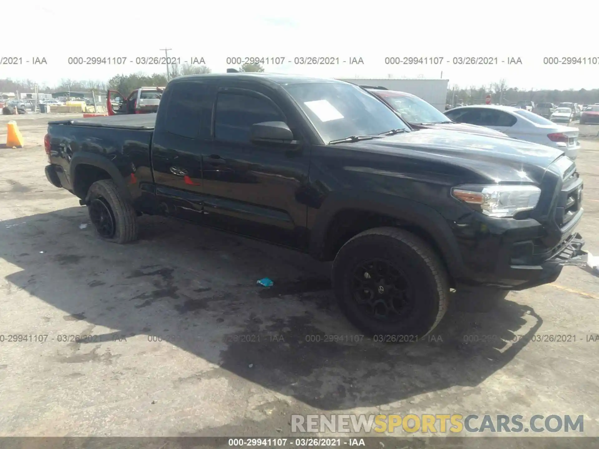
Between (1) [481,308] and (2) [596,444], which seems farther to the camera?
(1) [481,308]

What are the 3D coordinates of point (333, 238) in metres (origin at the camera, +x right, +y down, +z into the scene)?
(0.27, 0.11, 3.57)

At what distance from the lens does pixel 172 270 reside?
4.68 meters

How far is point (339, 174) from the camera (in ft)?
10.8

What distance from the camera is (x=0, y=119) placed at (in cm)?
3055

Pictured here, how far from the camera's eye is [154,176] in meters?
4.62

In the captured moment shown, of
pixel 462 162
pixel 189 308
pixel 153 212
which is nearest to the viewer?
pixel 462 162

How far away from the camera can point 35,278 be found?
448 cm

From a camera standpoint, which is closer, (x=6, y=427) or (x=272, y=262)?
(x=6, y=427)

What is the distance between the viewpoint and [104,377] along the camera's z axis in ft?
9.73

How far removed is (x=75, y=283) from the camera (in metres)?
4.34

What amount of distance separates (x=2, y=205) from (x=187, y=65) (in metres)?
31.1

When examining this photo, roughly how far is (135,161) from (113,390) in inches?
104

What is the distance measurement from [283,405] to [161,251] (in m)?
3.03

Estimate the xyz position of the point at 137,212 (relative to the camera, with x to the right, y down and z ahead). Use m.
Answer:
(-1.93, -0.14, 5.37)

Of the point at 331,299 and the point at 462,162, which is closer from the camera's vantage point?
the point at 462,162

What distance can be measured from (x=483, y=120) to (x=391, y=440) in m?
8.63

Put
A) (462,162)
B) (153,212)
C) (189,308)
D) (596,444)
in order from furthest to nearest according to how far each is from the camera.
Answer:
(153,212), (189,308), (462,162), (596,444)

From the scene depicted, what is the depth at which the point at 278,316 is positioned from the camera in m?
3.75

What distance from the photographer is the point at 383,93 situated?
801 cm

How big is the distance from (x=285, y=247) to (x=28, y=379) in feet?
6.83

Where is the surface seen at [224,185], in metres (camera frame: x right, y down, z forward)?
(-0.67, -0.35, 4.03)

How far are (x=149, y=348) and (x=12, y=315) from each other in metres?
1.40
